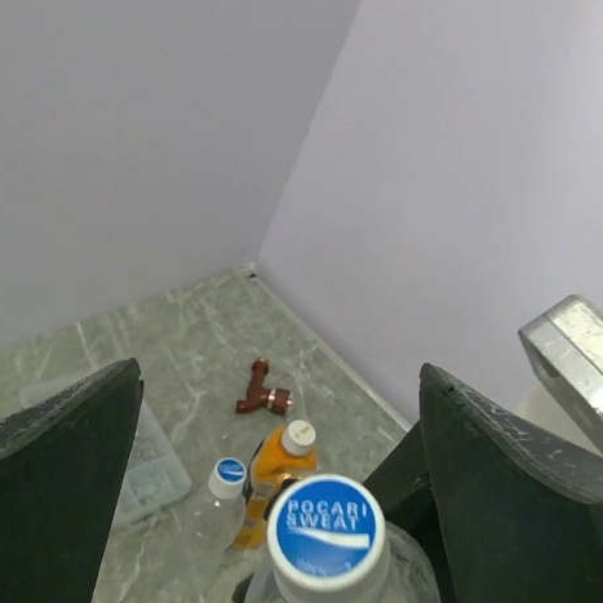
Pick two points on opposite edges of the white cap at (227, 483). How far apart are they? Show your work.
Actual size ≈ 3.6 cm
Endpoints: (227, 457), (227, 499)
Apparent size = 499 - 457 = 42 px
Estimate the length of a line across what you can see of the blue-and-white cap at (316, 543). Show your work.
Actual size ≈ 2.9 cm
Endpoints: (269, 543), (386, 543)
Apparent size = 386 - 269 = 117 px
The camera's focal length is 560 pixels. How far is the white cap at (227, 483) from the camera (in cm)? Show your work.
Depth = focal length × actual size / apparent size = 560 × 3.6 / 42 = 48.0 cm
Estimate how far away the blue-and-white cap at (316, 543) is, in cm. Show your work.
Depth = focal length × actual size / apparent size = 560 × 2.9 / 117 = 13.9 cm
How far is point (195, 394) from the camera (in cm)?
81.0
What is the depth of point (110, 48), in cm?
57.1
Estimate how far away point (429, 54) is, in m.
0.75
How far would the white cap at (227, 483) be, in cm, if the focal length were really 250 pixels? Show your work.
Depth = focal length × actual size / apparent size = 250 × 3.6 / 42 = 21.4 cm
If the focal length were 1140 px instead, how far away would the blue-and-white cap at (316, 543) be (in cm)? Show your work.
Depth = focal length × actual size / apparent size = 1140 × 2.9 / 117 = 28.3 cm
